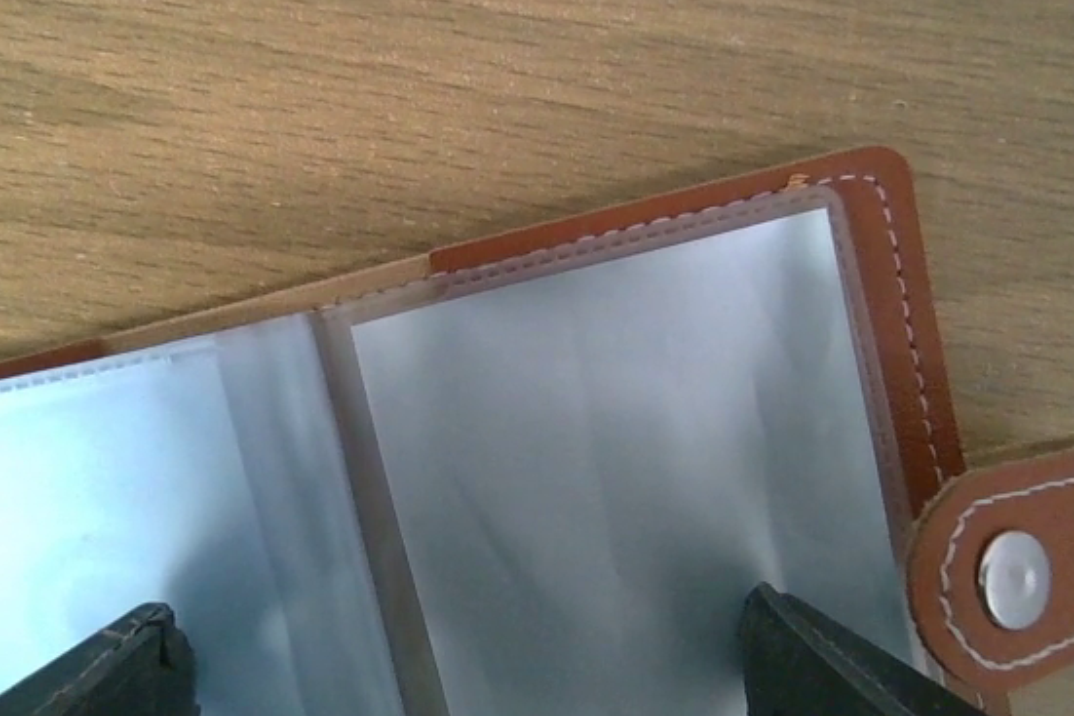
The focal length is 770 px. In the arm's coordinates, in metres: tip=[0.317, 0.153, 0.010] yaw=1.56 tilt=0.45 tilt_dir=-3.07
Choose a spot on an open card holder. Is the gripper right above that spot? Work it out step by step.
Open card holder: at (616, 477)
Going straight down, the gripper lands at: (467, 644)
Gap right in the picture: about 0.018 m
Gap up in the picture: about 0.021 m
Picture right, in the arm's axes = (cos(yaw), sin(yaw)) = (cos(1.56), sin(1.56)) = (0.011, 1.000)
Picture up, in the arm's axes = (-sin(yaw), cos(yaw)) = (-1.000, 0.011)
Move = gap right * picture right + gap up * picture up = 0.018 * (0.011, 1.000) + 0.021 * (-1.000, 0.011) = (-0.021, 0.018) m
New position = tip + move = (0.317, 0.153) + (-0.021, 0.018) = (0.296, 0.171) m
Length of the move = sqrt((-0.021)^2 + 0.018^2) = 0.028 m
Lined up (within 0.02 m)? 0.028 >= 0.02, so no
